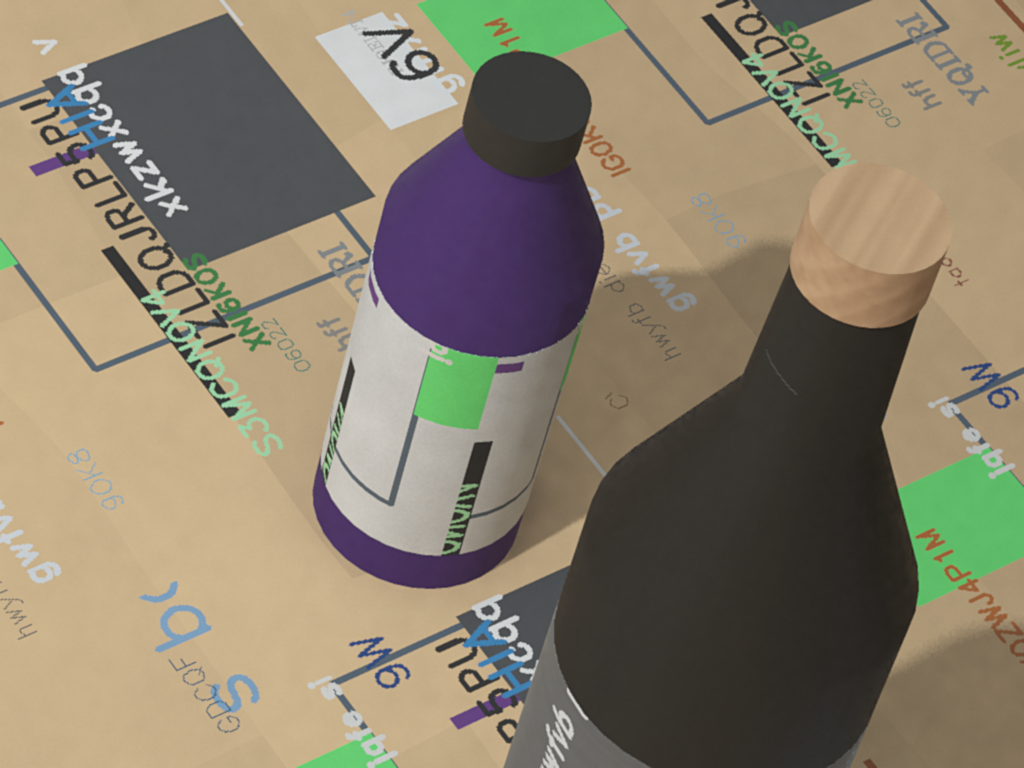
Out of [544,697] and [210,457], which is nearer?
[544,697]

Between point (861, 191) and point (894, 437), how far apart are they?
368 mm

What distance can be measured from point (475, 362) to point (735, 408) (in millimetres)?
192

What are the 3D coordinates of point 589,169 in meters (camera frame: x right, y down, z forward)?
(0.022, -0.062, 1.372)

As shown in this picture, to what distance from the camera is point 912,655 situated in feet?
4.200

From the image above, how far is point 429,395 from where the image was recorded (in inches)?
47.36

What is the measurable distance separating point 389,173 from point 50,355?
0.124m

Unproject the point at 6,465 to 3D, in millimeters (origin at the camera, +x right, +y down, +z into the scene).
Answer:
(-135, 22, 1263)

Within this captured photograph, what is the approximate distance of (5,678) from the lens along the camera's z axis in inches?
47.99

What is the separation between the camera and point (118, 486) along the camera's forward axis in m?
1.265

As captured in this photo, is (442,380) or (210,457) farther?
(210,457)

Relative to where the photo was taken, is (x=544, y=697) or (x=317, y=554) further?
(x=317, y=554)

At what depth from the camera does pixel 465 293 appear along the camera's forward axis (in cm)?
117.4

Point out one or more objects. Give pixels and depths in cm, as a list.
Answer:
- bottle (464, 334): 118.3 cm

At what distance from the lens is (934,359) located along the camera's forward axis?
53.15 inches

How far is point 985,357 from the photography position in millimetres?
1354

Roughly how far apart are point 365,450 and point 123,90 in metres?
0.177

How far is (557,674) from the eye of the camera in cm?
106.7
